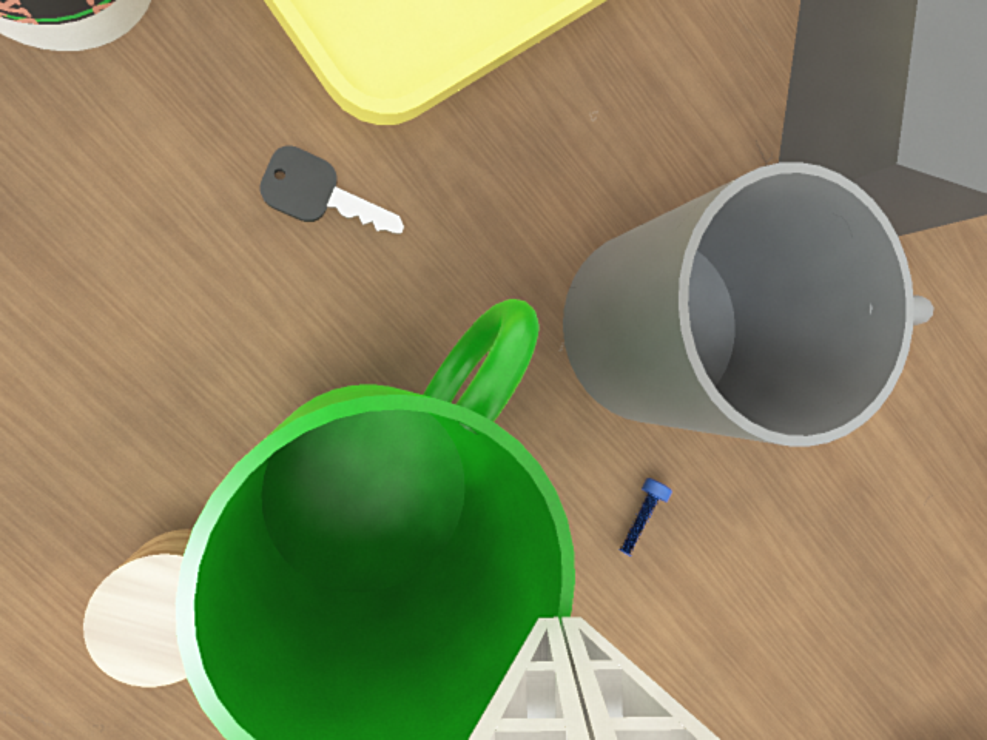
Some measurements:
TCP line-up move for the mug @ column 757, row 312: Right by 9 cm, up by 8 cm.
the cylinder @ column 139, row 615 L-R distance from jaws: Left by 12 cm.
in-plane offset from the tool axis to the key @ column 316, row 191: Left by 8 cm, up by 12 cm.
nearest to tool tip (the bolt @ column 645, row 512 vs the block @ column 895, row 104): The bolt.
